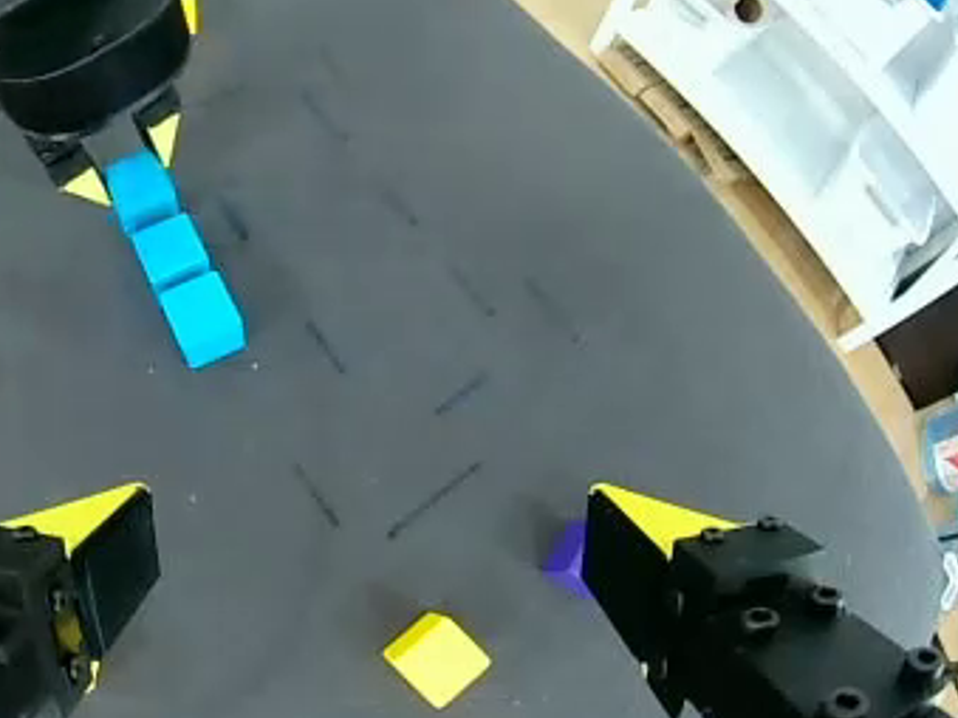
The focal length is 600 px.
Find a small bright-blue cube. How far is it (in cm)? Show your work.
Position in the image: (199, 306)
Opposite edges: (186, 281), (221, 358)
Apparent span = √((221 − 186)² + (358 − 281)²) = 85 px
Physical span ≈ 3.9 cm
Distance = focal length × physical span / apparent span = 600 × 3.9 / 85 = 27.5 cm
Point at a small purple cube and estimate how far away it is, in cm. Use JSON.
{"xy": [563, 566], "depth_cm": 24.2}
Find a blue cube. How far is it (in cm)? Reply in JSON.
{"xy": [168, 250], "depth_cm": 27.1}
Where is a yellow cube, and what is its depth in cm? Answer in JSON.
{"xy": [433, 657], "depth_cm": 20.5}
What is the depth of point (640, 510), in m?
0.093
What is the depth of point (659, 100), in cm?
146.3
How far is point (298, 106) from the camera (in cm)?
35.9
